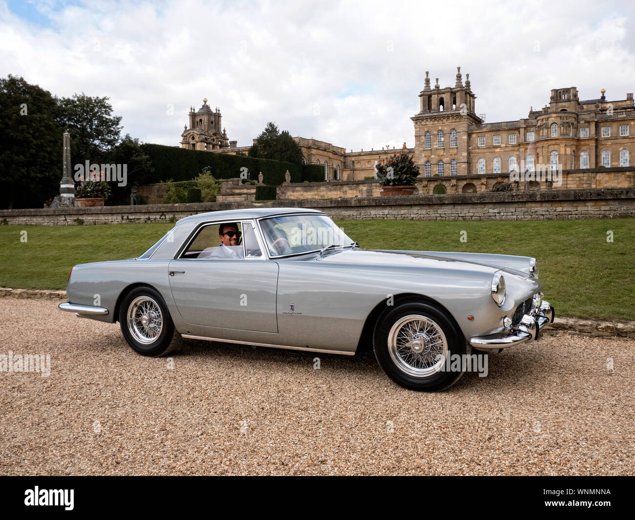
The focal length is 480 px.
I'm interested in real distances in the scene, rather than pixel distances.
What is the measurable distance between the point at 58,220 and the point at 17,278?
9.91 meters

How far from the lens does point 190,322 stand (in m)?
4.61

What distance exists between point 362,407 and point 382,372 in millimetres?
816

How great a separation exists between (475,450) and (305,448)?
98 centimetres

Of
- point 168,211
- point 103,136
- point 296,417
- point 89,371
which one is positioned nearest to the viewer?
point 296,417

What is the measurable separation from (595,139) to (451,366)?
68.6 m

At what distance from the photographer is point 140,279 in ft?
15.9

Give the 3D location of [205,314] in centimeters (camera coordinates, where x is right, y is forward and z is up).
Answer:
(-104, 450, -51)

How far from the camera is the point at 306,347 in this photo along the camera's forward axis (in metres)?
4.12

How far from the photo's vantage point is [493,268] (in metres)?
3.82

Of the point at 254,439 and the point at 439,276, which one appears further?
the point at 439,276

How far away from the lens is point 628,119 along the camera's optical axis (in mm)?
60406

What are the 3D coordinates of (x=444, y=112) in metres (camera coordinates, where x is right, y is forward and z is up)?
(17.35, 65.69, 20.18)

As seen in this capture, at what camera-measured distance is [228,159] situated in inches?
2051

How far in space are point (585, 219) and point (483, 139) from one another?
59.9 meters

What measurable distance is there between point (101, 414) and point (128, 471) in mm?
989

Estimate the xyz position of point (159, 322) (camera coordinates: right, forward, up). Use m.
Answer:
(-1.61, 4.90, -0.64)

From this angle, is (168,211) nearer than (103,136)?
Yes

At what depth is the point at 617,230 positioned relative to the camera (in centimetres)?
947

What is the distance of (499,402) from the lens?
11.5 ft

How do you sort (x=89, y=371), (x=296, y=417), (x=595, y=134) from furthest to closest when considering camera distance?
(x=595, y=134), (x=89, y=371), (x=296, y=417)

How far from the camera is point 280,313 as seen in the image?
13.5 feet
